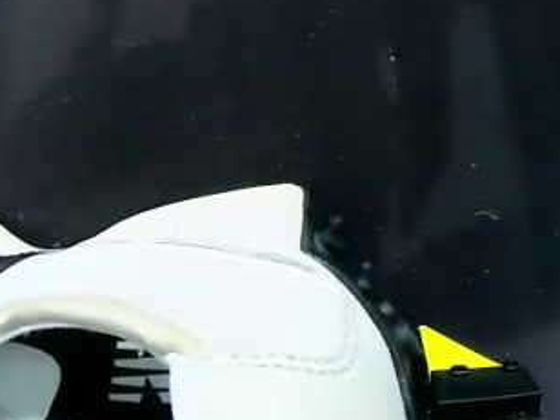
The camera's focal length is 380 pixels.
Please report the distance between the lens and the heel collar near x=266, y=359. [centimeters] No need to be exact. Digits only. 6
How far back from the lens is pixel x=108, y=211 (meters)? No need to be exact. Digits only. 0.15
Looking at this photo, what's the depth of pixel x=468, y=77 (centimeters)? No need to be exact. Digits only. 13
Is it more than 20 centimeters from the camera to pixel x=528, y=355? no
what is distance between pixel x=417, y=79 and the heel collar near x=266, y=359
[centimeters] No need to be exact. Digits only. 12
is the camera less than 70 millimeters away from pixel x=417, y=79 no
